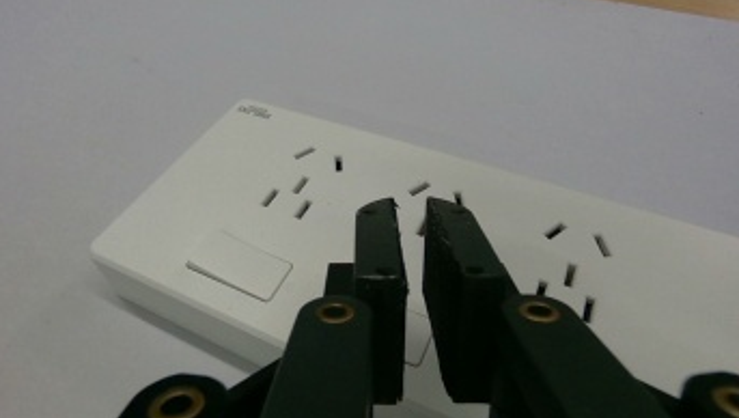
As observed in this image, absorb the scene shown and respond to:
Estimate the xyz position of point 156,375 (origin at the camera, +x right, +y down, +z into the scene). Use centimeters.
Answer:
(-6.4, 5.0, 14.1)

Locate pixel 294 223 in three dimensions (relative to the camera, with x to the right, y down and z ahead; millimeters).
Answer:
(-23, 4, 146)

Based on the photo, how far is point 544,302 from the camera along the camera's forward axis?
7.3 cm

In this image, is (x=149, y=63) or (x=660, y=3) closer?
(x=149, y=63)

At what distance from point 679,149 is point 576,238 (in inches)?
3.86

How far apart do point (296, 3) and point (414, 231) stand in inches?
8.65

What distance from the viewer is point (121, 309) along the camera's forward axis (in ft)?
0.512

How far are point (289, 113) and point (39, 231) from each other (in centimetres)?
10.6

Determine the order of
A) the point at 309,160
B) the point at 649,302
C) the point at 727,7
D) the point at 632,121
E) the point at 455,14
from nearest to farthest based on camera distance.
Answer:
the point at 649,302
the point at 309,160
the point at 632,121
the point at 455,14
the point at 727,7

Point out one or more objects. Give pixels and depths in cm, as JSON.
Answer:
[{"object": "power strip", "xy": [238, 231], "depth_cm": 14.5}]

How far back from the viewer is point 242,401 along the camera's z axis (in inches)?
2.44

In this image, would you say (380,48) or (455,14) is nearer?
(380,48)

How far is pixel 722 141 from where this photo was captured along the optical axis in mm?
201

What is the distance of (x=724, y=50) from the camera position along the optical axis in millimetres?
244

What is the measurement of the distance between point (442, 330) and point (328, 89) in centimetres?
17.3

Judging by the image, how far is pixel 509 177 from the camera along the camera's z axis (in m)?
0.156

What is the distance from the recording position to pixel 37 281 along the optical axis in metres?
0.164

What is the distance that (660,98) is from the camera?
22.1cm
